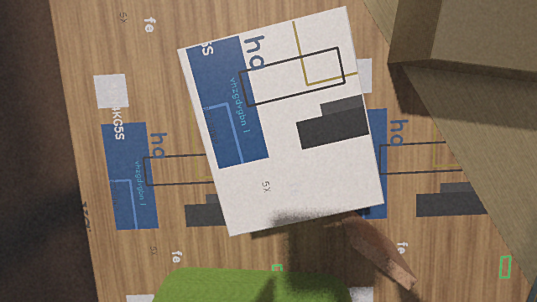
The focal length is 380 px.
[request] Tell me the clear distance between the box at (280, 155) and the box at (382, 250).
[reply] 2.0 centimeters
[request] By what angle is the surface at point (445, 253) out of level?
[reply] 0 degrees
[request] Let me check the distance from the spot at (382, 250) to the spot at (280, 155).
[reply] 8.5 centimeters
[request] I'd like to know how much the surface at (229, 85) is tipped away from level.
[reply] 0 degrees
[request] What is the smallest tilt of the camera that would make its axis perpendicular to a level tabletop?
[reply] 12 degrees
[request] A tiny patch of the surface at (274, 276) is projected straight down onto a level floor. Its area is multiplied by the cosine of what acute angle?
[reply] 90 degrees
